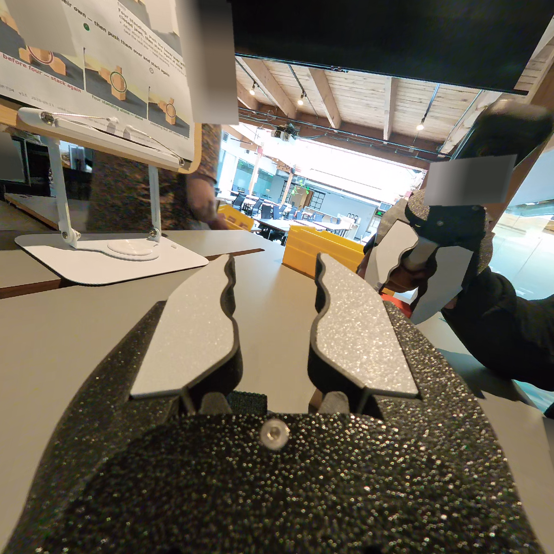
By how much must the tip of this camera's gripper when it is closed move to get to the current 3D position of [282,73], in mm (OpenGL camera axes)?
(96, 3845, -4251)

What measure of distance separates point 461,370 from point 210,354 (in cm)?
46.0

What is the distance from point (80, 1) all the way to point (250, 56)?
311.6 cm

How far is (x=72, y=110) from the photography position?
28.5 cm

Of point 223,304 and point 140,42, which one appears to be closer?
point 223,304

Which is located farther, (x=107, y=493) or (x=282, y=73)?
(x=282, y=73)

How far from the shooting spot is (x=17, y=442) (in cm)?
12.6

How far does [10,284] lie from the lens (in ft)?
0.758

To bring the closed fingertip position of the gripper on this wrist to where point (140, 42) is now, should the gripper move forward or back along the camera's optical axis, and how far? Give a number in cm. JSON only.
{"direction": "forward", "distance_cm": 19.5}

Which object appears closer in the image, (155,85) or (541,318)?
(541,318)

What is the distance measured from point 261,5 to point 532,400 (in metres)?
3.341

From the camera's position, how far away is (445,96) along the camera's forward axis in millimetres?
3558

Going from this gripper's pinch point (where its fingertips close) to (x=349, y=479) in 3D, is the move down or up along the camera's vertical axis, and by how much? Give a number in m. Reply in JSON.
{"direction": "down", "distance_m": 0.048}

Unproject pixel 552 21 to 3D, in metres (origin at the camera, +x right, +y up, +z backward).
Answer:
(2.118, 1.961, -1.784)

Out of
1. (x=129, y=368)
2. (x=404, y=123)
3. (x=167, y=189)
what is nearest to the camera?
(x=129, y=368)

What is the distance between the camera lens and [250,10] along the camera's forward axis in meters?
2.258

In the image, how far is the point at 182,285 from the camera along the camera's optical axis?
0.331ft

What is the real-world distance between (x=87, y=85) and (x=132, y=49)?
97 mm

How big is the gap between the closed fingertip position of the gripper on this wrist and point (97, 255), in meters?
0.324

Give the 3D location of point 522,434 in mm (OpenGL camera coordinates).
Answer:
(289, -185, -273)

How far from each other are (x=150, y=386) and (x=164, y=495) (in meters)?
0.027

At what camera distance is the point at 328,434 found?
50 millimetres

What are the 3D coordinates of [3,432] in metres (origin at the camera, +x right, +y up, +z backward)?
(-0.150, -0.086, -0.128)

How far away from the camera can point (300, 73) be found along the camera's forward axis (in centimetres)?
410.2

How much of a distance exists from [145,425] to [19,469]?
0.434ft

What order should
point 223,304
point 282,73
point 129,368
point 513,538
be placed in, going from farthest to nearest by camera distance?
1. point 282,73
2. point 223,304
3. point 129,368
4. point 513,538

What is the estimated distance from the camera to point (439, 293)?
189 mm
